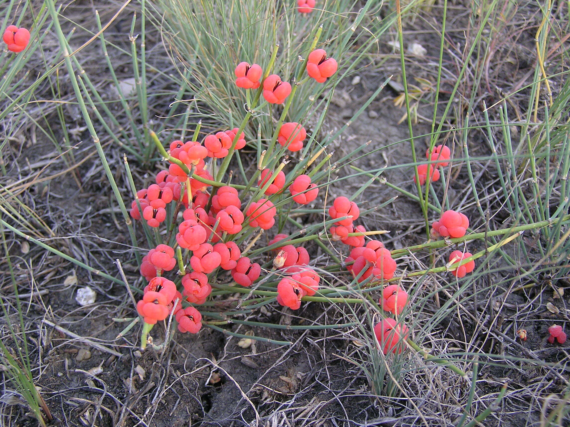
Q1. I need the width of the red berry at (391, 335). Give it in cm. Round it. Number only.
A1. 1

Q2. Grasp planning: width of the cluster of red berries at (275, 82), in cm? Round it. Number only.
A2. 3

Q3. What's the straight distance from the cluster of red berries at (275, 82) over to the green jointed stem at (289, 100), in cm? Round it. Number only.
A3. 1

